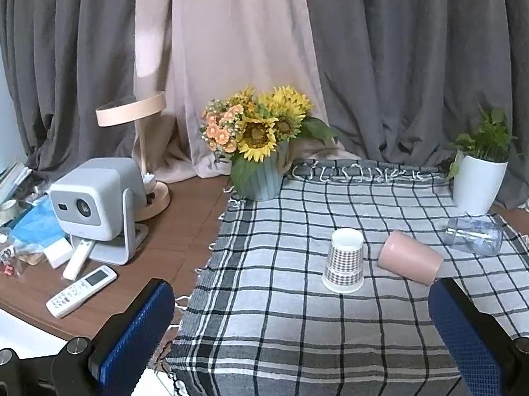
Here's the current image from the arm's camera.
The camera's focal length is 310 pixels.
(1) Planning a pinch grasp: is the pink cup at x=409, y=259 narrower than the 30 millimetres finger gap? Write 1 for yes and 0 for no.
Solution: 0
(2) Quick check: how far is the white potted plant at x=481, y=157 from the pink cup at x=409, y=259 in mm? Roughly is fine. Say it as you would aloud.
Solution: Three hundred sixty-six millimetres.
